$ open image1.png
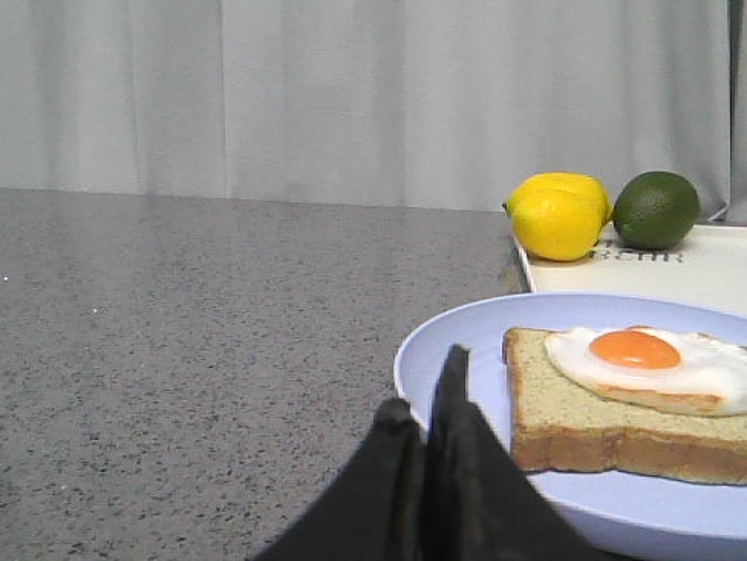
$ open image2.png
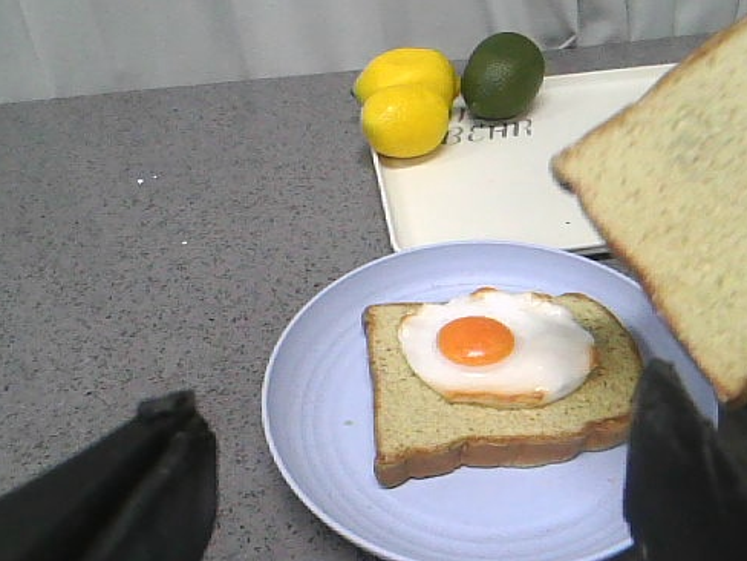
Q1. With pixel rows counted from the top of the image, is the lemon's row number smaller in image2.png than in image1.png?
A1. Yes

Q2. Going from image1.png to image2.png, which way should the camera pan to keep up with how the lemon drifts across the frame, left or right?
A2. Left

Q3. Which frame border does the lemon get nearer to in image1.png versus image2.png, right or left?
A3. Right

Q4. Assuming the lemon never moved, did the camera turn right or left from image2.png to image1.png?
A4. Left

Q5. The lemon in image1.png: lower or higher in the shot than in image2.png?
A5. Lower

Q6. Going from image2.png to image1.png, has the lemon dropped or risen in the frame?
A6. Dropped

